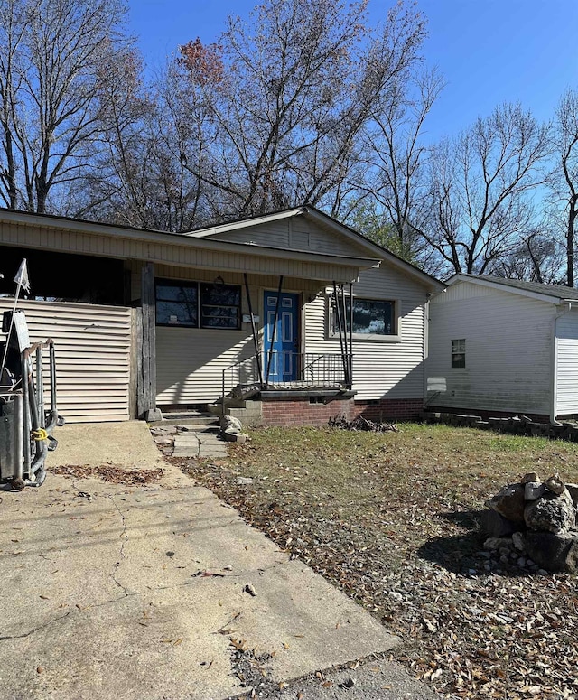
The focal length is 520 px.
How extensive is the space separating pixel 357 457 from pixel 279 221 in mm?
6532

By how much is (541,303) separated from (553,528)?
11.5 metres

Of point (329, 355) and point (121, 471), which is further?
point (329, 355)

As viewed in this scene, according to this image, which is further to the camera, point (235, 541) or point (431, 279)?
point (431, 279)

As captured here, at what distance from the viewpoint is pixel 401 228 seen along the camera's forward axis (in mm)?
31094

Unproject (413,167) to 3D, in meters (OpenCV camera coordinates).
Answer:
(7.46, -10.97, 31.53)

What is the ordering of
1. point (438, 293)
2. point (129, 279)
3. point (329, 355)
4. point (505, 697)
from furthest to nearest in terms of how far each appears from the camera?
point (438, 293)
point (329, 355)
point (129, 279)
point (505, 697)

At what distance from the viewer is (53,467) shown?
5871 millimetres

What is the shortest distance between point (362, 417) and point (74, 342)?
707cm

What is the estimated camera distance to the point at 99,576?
11.3 ft

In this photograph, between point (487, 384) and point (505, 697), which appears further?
point (487, 384)

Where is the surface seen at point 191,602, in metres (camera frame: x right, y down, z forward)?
(-0.60, 1.55, 3.21)

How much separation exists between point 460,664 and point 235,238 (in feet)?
33.9

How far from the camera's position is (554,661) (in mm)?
2926

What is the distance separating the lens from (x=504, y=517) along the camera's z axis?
15.1 feet

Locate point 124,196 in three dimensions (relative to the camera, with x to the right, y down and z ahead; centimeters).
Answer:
(-766, -713, 2438)

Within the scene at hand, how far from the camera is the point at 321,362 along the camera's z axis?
12.7 m

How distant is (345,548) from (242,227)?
890cm

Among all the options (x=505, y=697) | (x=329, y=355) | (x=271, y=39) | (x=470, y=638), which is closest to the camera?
(x=505, y=697)

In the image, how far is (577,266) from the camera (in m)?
34.2

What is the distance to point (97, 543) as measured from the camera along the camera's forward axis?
3.97 m

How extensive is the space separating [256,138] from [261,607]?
2248cm

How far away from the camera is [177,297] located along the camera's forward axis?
1095 cm
